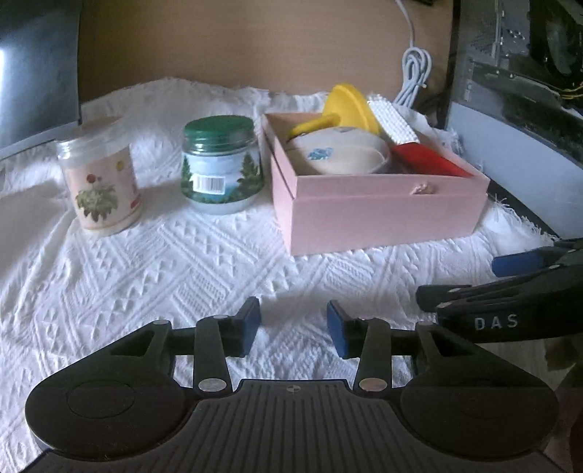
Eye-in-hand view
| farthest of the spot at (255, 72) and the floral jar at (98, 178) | the spot at (255, 72) |
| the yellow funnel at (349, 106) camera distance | 28 centimeters |
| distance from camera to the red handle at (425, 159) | 25 centimeters |
